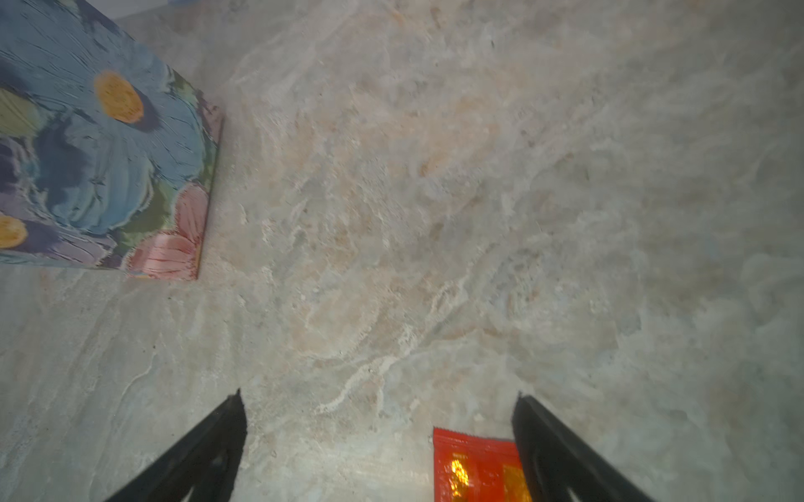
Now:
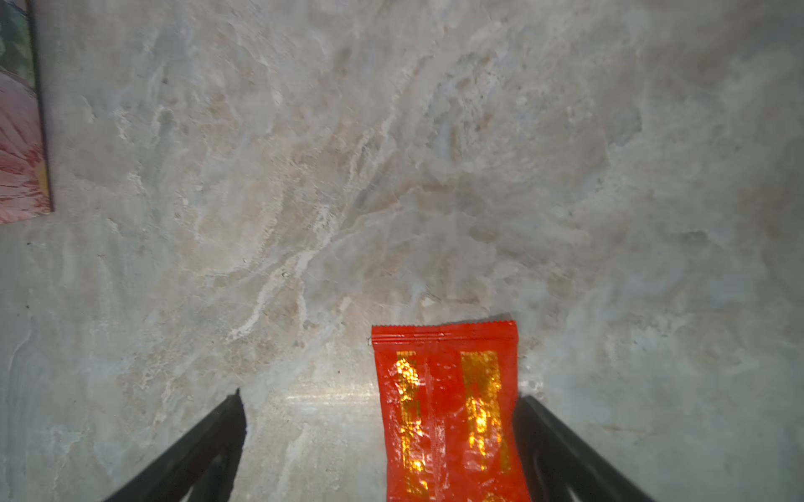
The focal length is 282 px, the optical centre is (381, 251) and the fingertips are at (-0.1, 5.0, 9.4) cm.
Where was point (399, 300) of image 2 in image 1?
[457, 411]
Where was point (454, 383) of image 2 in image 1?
[497, 490]
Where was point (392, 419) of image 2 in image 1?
out of view
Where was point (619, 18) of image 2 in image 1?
[626, 252]
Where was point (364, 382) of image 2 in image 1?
[422, 472]
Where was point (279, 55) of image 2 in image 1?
[391, 215]
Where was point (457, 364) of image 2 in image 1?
[500, 475]
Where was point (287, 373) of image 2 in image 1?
[360, 451]
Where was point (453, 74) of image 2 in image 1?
[513, 259]
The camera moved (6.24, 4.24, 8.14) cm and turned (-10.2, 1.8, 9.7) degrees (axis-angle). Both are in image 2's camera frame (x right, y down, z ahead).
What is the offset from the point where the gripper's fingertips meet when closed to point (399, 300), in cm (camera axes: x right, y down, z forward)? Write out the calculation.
Match in image 1: (457, 411)
Lens distortion: small
Without the rotation = (457, 411) rotated by (10.2, -1.8, -9.7) degrees = (462, 337)
Shift in x = 462 - 399 = 63 px
Pixels from centre = 462 - 381 = 81 px
Depth = (focal length · move right - pixels from centre · move ahead) / shift = (282 · 6.24 - 81 · 8.14) / 63 = (1759.68 - 659.34) / 63 = 1100.34 / 63 = 17.5 cm
Right of the camera ≈ 1.2 cm
Down from the camera ≈ 2.9 cm
Offset = (right, down, depth) - fingertips = (1.2, 2.9, 17.5) - (-0.1, 5.0, 9.4) = (1.3, -2.1, 8.1) cm
Would the fingertips close on that exact spot? no
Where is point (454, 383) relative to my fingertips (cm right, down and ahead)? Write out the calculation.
Match in image 1: (497, 490)
Lens distortion: small
Without the rotation = (497, 490) rotated by (10.2, -1.8, -9.7) degrees = (504, 394)
Shift in x = 504 - 454 = 50 px
Pixels from centre = 504 - 381 = 123 px
Depth = (focal length · move right - pixels from centre · move ahead) / shift = (282 · 6.24 - 123 · 8.14) / 50 = (1759.68 - 1001.22) / 50 = 758.46 / 50 = 15.2 cm
Right of the camera ≈ 4.0 cm
Down from the camera ≈ 6.7 cm
Offset = (right, down, depth) - fingertips = (4.0, 6.7, 15.2) - (-0.1, 5.0, 9.4) = (4.1, 1.7, 5.8) cm
Would the fingertips close on that exact spot? no
